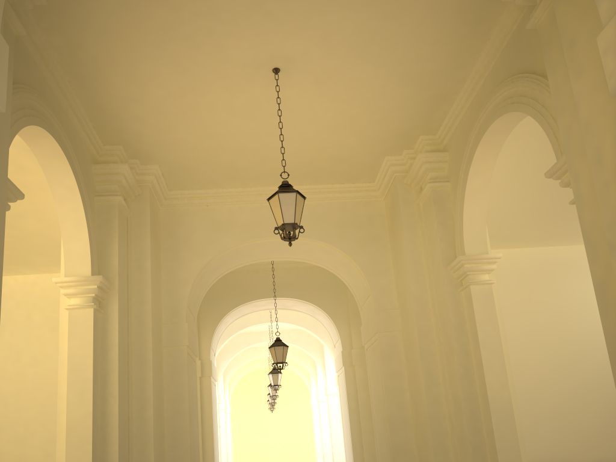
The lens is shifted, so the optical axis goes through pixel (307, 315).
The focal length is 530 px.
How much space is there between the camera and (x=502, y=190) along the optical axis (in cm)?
1171

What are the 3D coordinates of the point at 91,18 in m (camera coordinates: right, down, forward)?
(-2.49, -3.40, 6.05)

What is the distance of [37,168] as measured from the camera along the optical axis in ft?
30.2

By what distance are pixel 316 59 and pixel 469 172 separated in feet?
9.08

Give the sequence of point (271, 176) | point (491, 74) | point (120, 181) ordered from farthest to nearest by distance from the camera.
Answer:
point (271, 176) → point (120, 181) → point (491, 74)

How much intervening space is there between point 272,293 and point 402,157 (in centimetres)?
626

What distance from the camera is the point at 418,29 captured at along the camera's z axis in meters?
6.64

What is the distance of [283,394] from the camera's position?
36.1m

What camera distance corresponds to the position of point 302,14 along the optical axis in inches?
246

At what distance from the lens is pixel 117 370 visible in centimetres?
779

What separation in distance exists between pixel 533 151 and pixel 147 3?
742 centimetres

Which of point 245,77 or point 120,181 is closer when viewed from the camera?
point 245,77

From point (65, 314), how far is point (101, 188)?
6.99ft

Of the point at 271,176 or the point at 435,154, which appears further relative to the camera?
the point at 271,176

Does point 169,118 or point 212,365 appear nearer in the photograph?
point 169,118

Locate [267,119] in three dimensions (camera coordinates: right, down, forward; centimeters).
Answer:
(-62, -305, 821)

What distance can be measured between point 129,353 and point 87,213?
88.6 inches

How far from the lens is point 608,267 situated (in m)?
4.58

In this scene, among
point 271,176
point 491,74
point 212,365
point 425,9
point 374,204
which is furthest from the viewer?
point 212,365

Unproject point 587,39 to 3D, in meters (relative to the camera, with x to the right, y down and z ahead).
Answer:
(2.20, -2.17, 4.14)

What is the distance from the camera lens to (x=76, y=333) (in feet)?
24.7

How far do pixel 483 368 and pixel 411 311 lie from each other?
1.89 m

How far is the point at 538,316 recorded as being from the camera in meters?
15.2
